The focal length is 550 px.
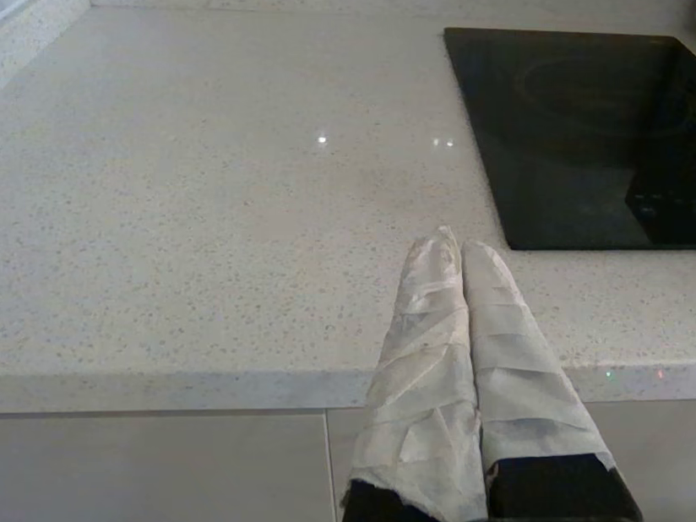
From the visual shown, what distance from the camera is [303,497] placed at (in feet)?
1.230

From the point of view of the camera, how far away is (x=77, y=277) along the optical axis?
0.367 metres

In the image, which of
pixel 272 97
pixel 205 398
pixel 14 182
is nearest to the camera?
pixel 205 398

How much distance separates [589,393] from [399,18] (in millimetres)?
572

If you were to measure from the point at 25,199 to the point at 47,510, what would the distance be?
0.731ft

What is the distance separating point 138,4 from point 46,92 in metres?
0.251

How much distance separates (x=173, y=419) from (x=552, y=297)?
24.4 centimetres

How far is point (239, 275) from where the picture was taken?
0.363 metres

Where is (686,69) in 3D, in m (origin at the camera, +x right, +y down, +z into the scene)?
(0.386, -0.219, 0.595)

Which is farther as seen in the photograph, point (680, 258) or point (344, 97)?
point (344, 97)

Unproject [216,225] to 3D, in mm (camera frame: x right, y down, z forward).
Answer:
(-92, -25, 404)

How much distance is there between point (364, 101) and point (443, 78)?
0.099 meters

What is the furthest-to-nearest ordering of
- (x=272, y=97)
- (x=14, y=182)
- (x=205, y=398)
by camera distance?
(x=272, y=97)
(x=14, y=182)
(x=205, y=398)

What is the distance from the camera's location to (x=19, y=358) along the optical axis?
321 millimetres

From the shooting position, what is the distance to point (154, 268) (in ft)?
1.219

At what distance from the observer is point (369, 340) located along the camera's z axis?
1.045 ft

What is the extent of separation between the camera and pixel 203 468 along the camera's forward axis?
35.6 centimetres

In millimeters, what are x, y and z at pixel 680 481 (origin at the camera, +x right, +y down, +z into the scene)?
(244, 162, 372)

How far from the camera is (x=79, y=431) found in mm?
338

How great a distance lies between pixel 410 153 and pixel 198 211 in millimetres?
183

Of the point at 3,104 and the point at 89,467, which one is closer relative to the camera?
the point at 89,467

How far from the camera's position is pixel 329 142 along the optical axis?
49.1 cm

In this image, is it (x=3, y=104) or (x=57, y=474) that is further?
(x=3, y=104)
